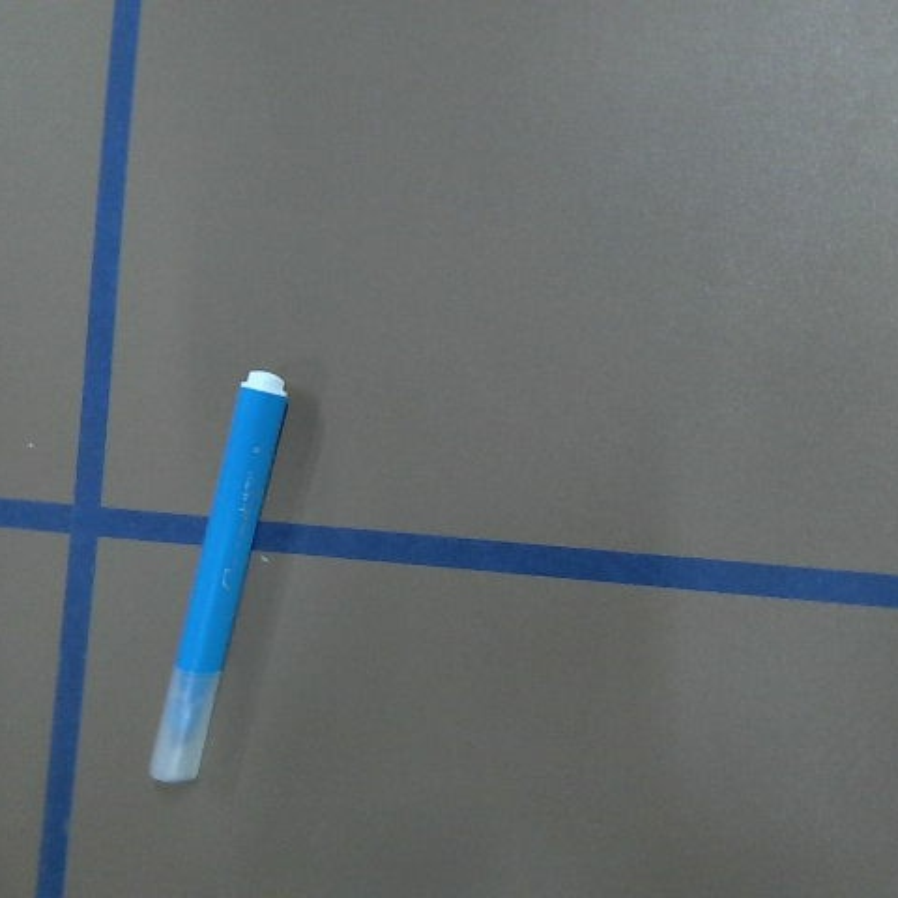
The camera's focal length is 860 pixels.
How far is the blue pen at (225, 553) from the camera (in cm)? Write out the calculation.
Actual size ≈ 13.4 cm
Opposite edges: (171, 781), (268, 373)
Apparent size = sqrt((268 - 171)^2 + (781 - 373)^2) = 419 px
Distance = focal length * actual size / apparent size = 860 * 13.4 / 419 = 27.5 cm
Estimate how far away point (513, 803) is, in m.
0.272
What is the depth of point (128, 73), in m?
0.300
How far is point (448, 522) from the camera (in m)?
0.279
